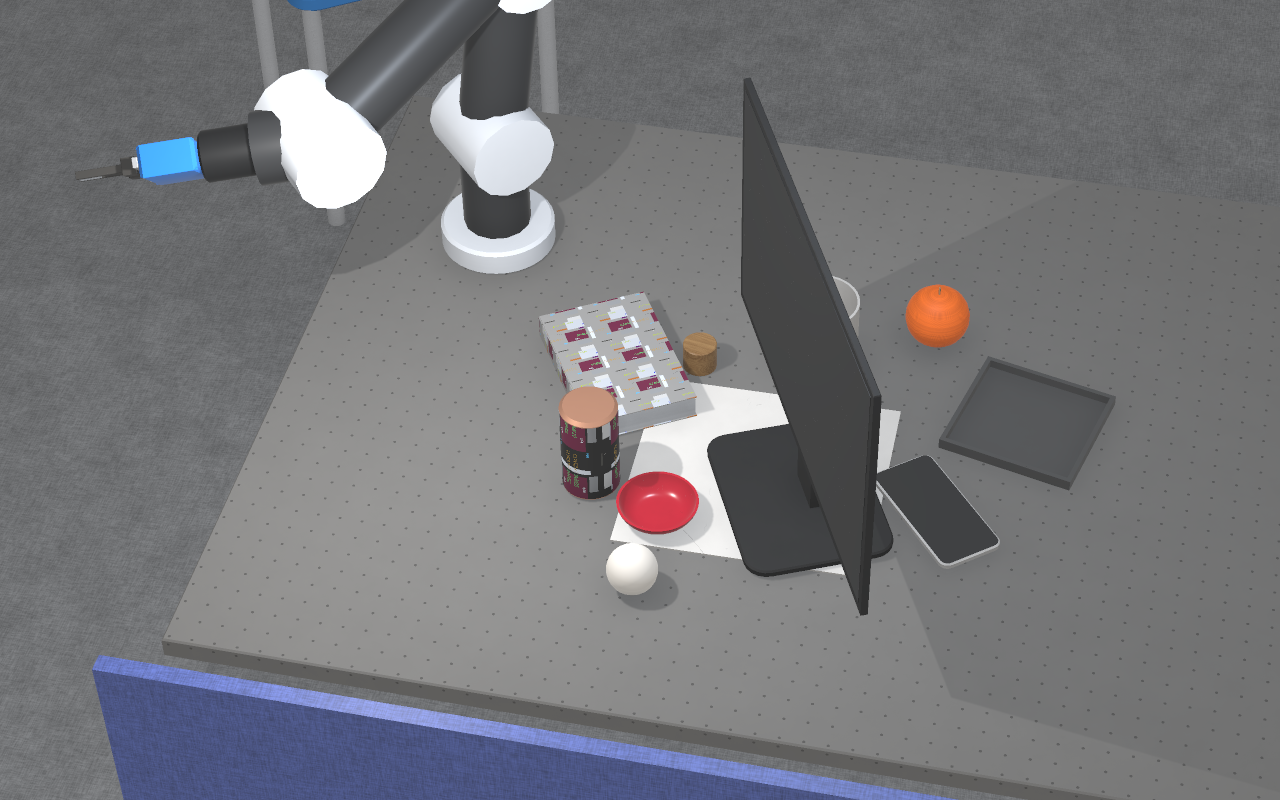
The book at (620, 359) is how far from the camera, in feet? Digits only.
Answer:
10.4
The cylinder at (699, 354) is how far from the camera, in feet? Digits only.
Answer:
10.4
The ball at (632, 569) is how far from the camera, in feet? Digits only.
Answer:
9.5
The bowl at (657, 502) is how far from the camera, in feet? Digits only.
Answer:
10.0
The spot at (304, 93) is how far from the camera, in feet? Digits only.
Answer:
9.7
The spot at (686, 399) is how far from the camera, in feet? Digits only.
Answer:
10.2
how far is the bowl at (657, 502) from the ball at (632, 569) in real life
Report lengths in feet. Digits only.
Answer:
0.5
